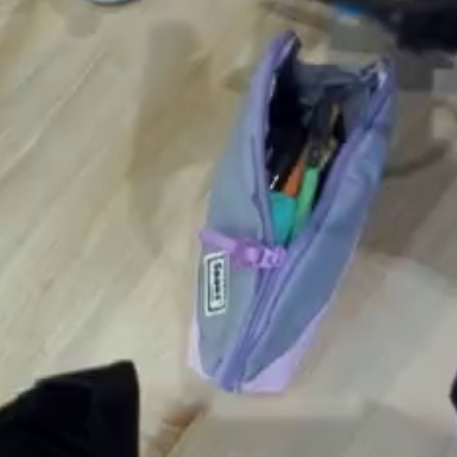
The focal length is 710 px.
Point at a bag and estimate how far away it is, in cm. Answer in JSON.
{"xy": [271, 257], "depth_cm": 40.2}
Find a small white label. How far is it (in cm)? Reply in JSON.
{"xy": [214, 261], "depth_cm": 44.9}
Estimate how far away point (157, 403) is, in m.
0.494
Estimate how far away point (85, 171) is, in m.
0.543
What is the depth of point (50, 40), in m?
0.573
